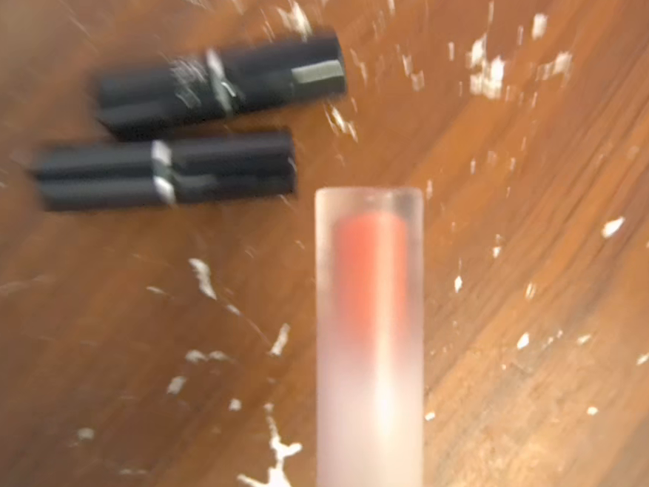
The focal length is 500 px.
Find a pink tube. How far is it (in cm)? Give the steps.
Location: (365, 221)
Opposite edges: (317, 412), (422, 411)
Apparent size = √((422 - 317)² + (412 - 411)²) = 105 px
True size ≈ 1.8 cm
Depth = focal length × true size / apparent size = 500 × 1.8 / 105 = 8.6 cm
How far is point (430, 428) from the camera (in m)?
0.166
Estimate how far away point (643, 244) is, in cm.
18.1
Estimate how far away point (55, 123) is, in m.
0.165
